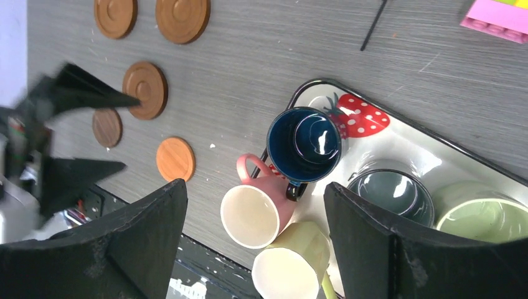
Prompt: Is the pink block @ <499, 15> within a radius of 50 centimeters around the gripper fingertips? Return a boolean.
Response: True

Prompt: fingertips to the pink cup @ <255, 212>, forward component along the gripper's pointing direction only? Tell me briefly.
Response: About 8.1 centimeters along the axis.

